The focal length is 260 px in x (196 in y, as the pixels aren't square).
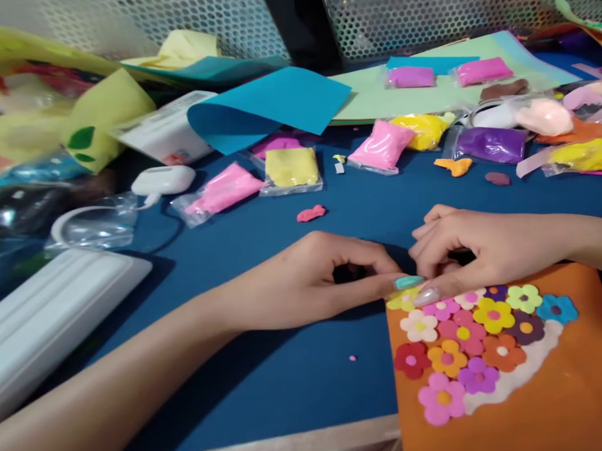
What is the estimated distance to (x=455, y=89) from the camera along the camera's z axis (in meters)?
0.276

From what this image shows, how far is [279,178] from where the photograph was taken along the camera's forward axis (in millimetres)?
288

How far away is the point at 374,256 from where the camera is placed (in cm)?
16.7

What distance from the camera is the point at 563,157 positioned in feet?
0.548

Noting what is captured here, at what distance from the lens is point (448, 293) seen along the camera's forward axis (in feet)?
0.484

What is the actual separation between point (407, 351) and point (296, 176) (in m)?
0.220

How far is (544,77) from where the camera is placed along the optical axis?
0.215 meters

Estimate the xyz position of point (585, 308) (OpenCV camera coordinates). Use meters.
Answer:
(0.175, 0.076, 0.125)

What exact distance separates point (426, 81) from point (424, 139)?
158 millimetres

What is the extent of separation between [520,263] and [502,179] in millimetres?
134

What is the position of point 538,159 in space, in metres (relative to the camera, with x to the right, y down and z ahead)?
(0.223, -0.082, 0.186)

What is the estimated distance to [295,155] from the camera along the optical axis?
29.9 centimetres

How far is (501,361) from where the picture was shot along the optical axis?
140 mm

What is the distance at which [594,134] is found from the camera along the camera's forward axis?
0.530ft

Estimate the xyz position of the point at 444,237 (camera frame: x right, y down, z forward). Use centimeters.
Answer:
(8.6, 1.2, 14.8)

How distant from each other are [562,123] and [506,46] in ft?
0.867

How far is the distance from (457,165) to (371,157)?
0.088m
